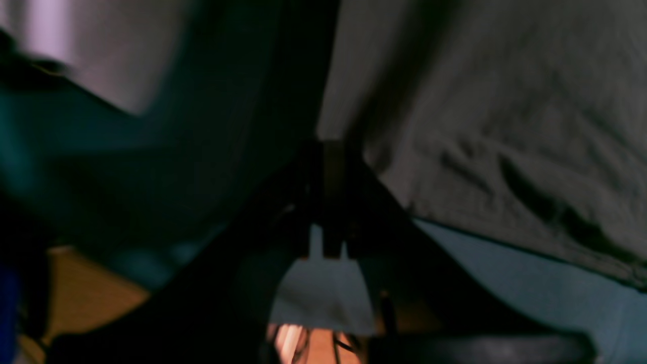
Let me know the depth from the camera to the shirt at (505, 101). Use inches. Close to 6.6 in.
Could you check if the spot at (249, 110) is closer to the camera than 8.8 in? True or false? true
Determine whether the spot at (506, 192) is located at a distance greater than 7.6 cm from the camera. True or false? true
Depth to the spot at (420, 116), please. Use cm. Depth: 15.3 cm.
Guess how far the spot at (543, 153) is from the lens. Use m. It's about 0.175 m away.
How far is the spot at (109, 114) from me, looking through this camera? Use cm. That's 11.7 cm.
